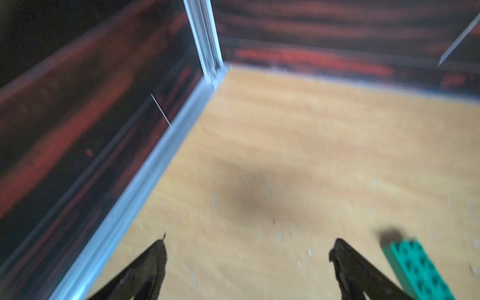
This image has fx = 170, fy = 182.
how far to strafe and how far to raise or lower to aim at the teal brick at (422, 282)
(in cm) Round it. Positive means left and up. (-18, -10)
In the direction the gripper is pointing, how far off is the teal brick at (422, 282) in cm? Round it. 3
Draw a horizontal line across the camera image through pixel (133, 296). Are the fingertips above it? yes
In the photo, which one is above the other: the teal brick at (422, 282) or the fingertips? the fingertips
